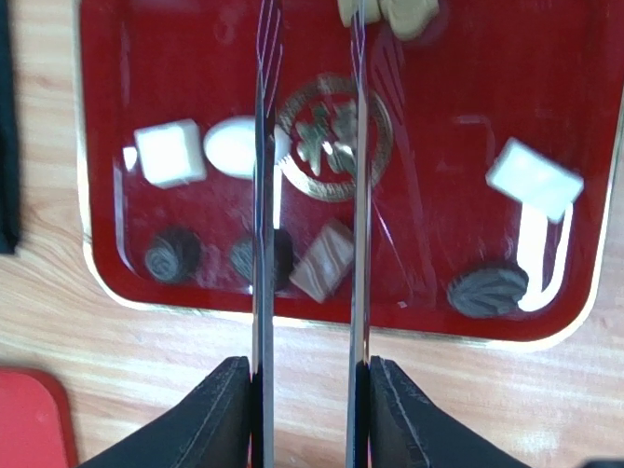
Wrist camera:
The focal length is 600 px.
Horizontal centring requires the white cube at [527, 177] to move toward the left.
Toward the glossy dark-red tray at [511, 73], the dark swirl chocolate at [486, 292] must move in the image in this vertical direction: up.
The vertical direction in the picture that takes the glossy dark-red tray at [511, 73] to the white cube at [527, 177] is down.
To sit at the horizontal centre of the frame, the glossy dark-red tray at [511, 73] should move left.
